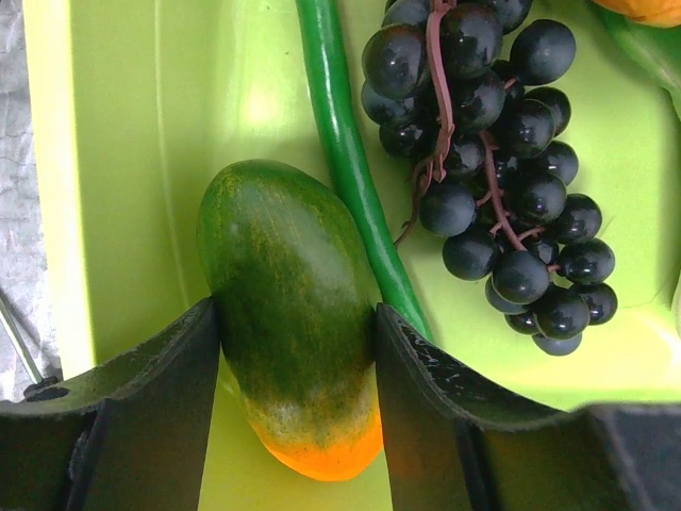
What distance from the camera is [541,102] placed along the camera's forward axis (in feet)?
0.479

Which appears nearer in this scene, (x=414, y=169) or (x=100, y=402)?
(x=100, y=402)

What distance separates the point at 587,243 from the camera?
169 millimetres

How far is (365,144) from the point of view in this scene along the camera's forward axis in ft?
0.550

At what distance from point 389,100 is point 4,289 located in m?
0.168

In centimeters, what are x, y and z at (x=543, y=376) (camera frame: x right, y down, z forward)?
(9.3, 5.6, 21.4)

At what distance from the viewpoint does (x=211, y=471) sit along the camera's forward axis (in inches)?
5.94

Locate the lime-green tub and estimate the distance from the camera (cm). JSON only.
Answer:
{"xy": [147, 137], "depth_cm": 12.1}

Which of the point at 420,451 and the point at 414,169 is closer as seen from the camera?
the point at 420,451

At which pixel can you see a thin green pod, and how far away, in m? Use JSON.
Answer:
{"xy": [349, 161], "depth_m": 0.157}

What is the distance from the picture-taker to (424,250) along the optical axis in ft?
0.611

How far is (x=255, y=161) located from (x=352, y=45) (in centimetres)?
5.8

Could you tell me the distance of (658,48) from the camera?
138mm

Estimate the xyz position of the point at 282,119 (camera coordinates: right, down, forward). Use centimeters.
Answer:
(-2.1, -4.8, 16.3)

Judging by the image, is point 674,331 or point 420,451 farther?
point 674,331

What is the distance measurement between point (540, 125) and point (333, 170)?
0.067 m

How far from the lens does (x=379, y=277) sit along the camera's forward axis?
17.3 centimetres

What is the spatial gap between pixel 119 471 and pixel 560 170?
0.152 meters

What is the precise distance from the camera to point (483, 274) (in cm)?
16.0
